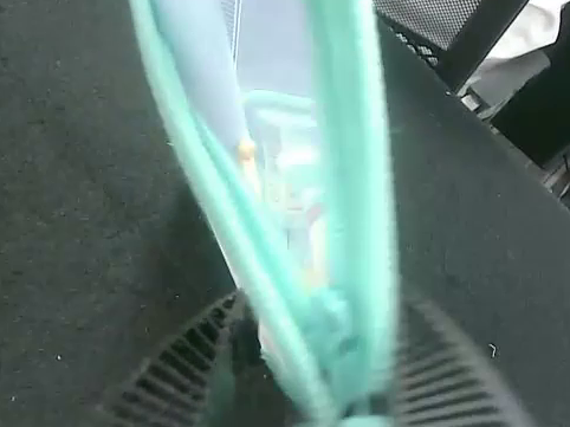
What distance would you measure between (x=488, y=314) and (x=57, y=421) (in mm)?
258

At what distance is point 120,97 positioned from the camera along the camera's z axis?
327mm

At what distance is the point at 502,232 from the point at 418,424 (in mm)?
333

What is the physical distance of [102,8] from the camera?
14.15 inches

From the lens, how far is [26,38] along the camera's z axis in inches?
12.85

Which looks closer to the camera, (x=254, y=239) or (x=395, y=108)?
(x=254, y=239)

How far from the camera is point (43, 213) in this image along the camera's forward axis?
27.5cm

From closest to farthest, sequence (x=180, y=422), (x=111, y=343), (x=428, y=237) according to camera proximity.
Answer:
(x=180, y=422)
(x=111, y=343)
(x=428, y=237)

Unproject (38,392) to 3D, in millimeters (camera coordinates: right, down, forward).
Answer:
(-107, 77, 235)

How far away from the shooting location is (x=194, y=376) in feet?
0.326

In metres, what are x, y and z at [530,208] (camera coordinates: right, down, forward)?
(0.191, -0.004, 0.414)

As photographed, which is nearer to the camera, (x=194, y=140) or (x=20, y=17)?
(x=194, y=140)

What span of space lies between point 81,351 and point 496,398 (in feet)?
0.682

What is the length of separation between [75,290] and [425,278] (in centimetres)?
20.6

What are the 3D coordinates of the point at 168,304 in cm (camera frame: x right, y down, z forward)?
(-5.9, 4.6, 27.3)

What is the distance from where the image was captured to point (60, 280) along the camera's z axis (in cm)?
26.2

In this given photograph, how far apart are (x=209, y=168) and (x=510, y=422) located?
0.077 m

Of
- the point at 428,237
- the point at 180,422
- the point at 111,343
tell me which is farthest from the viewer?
the point at 428,237

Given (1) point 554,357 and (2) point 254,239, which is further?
(1) point 554,357

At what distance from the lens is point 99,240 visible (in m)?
0.278

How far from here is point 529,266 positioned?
38.1 centimetres

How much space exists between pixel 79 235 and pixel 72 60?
0.117 metres

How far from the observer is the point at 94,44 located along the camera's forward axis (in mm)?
341
